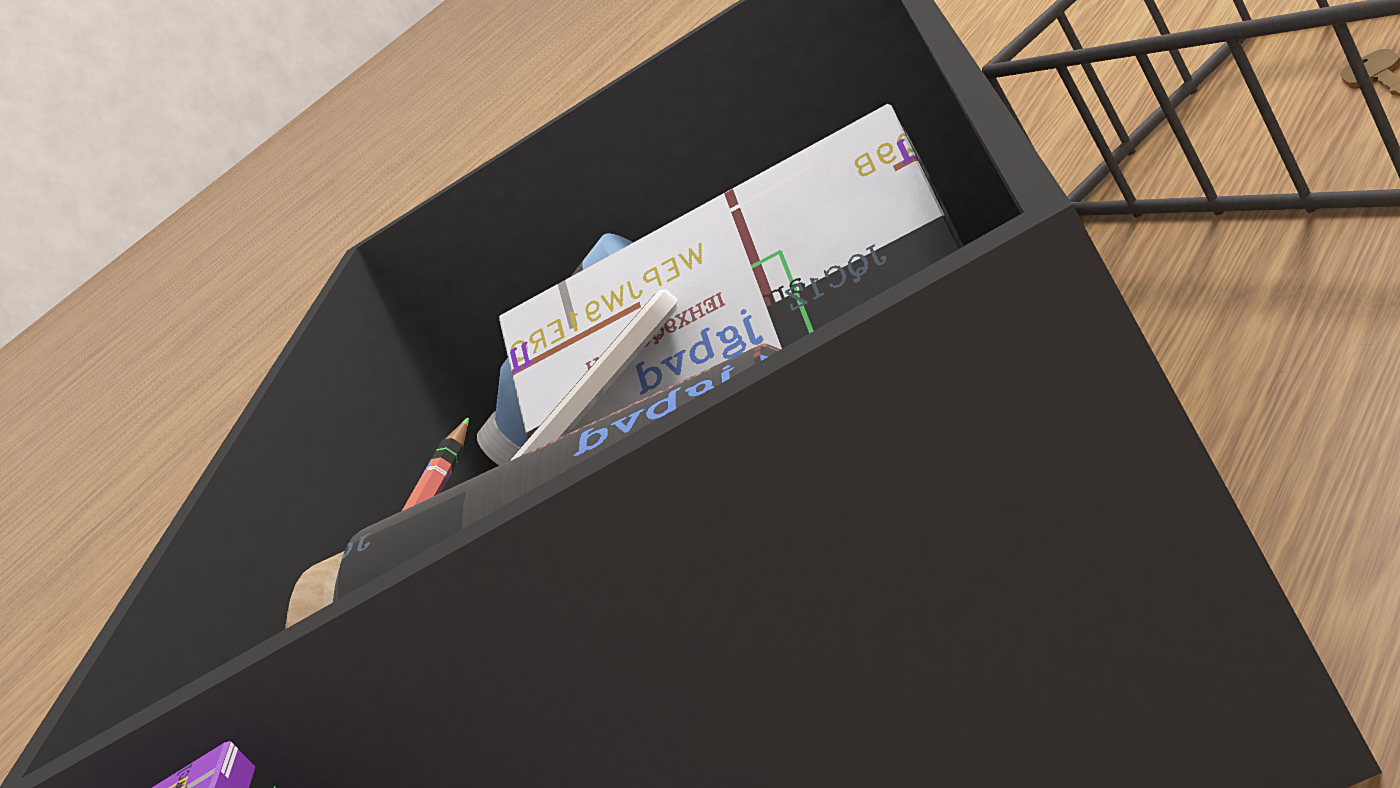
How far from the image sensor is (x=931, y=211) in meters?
0.48

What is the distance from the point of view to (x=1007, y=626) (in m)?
0.33

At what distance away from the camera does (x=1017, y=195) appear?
12.10 inches

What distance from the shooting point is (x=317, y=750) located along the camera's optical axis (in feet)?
1.15

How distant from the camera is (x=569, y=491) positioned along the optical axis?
1.046 feet

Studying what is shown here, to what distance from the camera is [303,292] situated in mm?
1703

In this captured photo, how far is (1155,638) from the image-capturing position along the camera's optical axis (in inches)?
13.17

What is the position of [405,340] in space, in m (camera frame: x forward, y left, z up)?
(0.707, 0.143, 0.026)

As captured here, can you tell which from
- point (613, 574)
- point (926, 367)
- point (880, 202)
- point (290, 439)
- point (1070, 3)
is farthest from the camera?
point (1070, 3)

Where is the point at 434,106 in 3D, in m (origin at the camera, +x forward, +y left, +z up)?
(2.403, 0.439, 0.476)

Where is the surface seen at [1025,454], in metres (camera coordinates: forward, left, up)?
(0.314, -0.070, -0.013)

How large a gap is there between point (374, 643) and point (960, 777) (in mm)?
144

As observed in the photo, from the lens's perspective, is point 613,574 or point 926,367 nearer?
point 926,367

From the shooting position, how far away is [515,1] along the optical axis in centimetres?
304.2

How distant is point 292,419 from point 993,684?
1.093ft

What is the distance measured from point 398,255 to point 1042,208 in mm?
471

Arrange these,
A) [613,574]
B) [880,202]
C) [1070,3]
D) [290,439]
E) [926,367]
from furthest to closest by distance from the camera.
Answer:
[1070,3] > [290,439] > [880,202] > [613,574] > [926,367]

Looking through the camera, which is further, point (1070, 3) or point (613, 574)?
point (1070, 3)

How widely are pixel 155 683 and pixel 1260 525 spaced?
337 mm

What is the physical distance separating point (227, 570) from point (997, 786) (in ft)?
0.88

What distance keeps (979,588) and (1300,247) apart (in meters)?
0.30

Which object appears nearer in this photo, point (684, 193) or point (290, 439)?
point (290, 439)

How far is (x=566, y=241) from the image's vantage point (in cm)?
70.8
